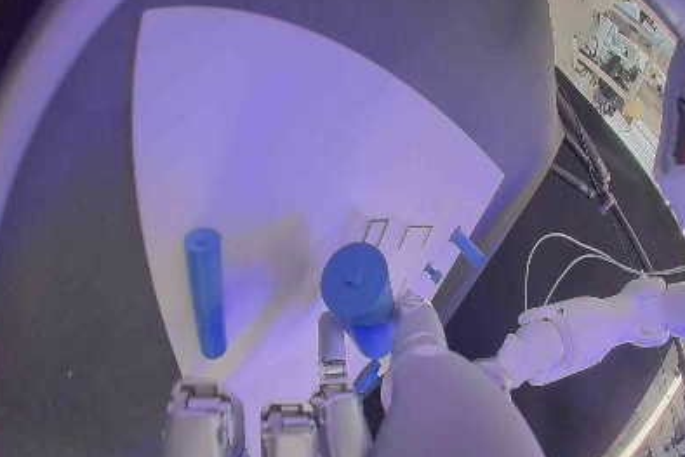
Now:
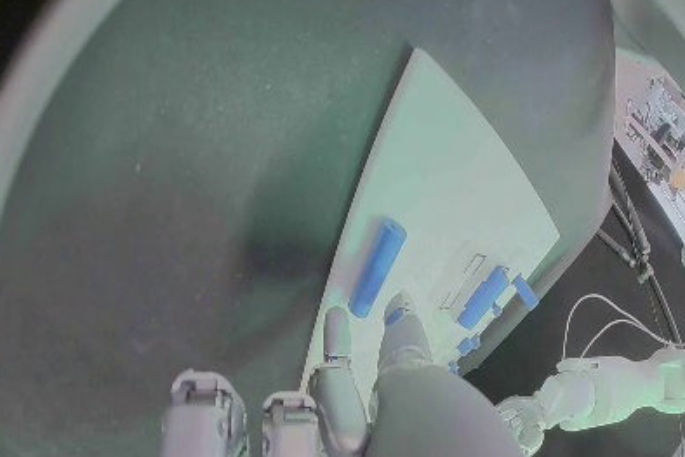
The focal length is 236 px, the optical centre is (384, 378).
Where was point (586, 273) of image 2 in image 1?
[543, 212]
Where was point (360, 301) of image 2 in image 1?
[205, 342]
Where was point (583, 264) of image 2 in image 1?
[538, 205]
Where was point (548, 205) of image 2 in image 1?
[480, 140]
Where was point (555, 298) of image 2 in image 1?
[512, 244]
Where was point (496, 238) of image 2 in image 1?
[409, 193]
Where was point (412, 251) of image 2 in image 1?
[270, 247]
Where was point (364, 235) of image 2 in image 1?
[180, 263]
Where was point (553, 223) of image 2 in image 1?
[492, 161]
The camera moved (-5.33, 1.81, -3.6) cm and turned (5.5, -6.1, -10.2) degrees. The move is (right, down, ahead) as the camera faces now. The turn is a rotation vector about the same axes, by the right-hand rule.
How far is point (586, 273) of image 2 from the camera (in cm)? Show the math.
In image 1: (543, 212)
Lens distortion: too large to triangulate
Estimated depth ≈ 55.5 cm
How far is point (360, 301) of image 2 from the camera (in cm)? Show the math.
In image 1: (205, 342)
Lens distortion: too large to triangulate
Estimated depth ≈ 13.2 cm
